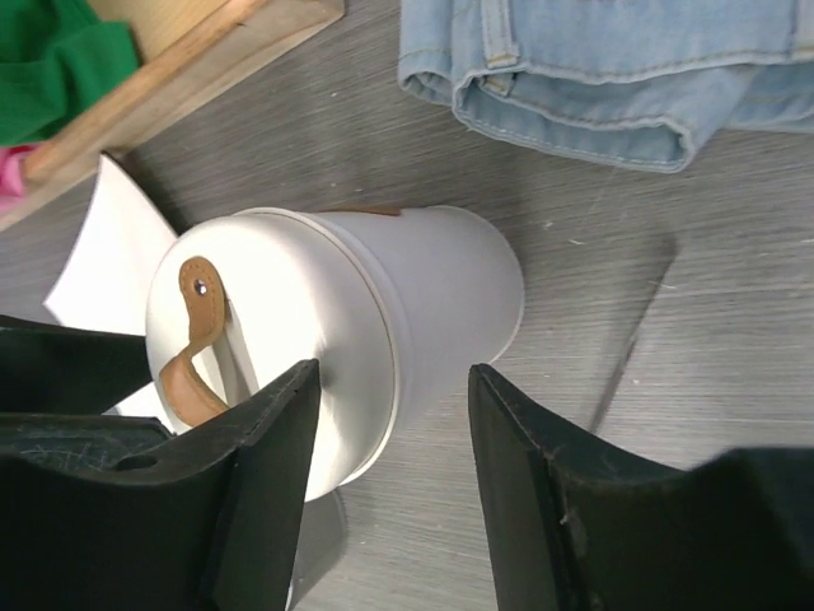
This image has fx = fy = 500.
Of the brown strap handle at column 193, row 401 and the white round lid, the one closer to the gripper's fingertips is the white round lid.
